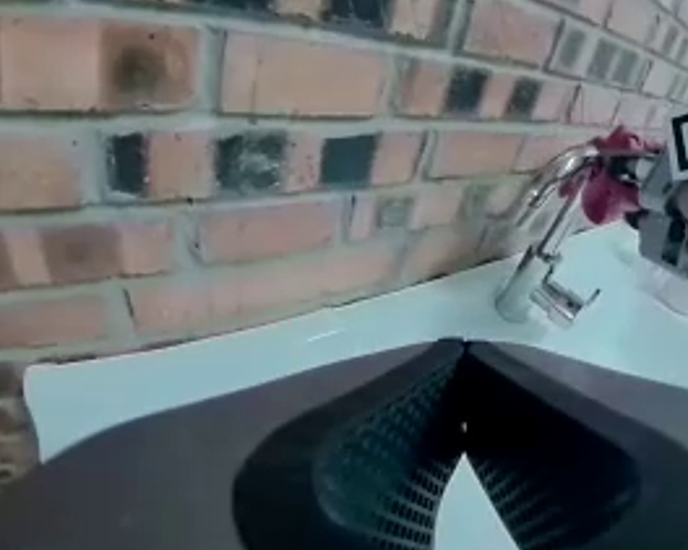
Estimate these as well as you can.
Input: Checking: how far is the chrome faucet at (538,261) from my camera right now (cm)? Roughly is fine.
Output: roughly 42 cm
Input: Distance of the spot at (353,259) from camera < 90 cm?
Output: yes
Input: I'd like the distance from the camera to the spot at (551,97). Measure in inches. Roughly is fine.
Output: roughly 13 in
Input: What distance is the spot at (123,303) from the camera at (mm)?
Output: roughly 298 mm
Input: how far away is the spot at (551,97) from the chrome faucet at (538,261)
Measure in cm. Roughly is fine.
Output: roughly 19 cm
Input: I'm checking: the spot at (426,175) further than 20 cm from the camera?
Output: yes
